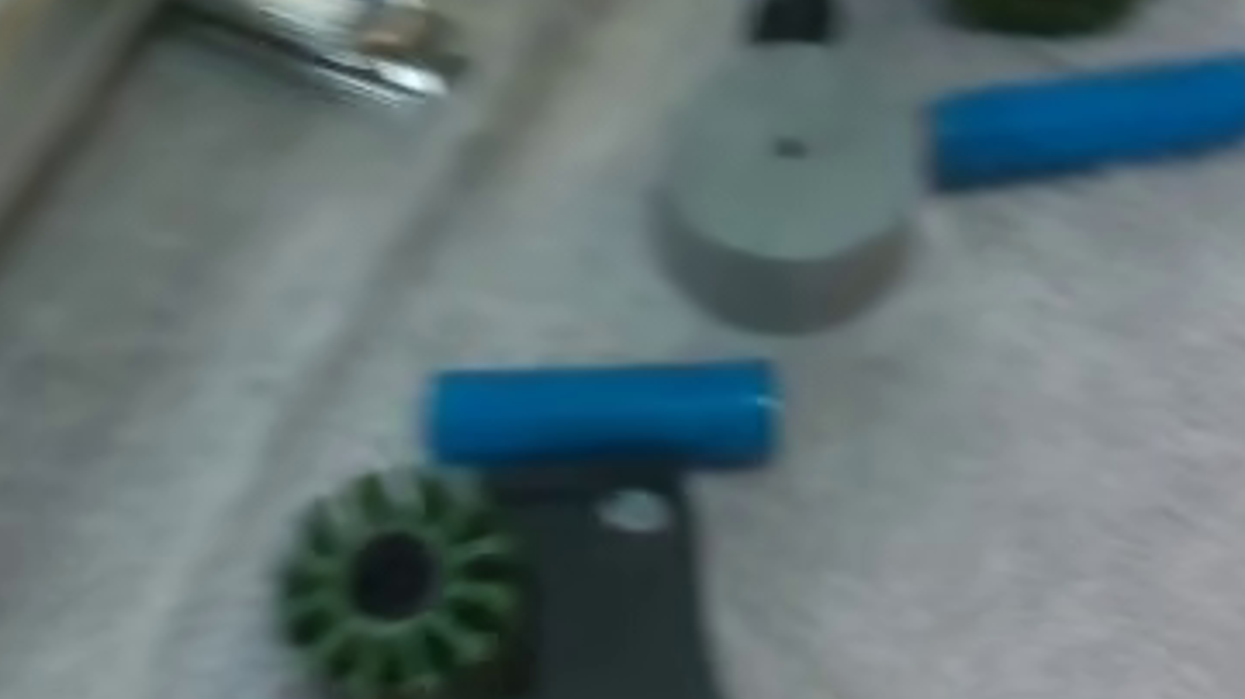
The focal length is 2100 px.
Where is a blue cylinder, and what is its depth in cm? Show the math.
Pixel: (710, 413)
Edge pixels: (430, 413), (779, 413)
Span in pixels = 779 - 430 = 349 px
True span ≈ 6.3 cm
Depth = focal length · true span / span in pixels = 2100 · 6.3 / 349 = 37.9 cm
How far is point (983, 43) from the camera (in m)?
0.43
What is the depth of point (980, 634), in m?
0.37
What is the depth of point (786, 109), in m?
0.40
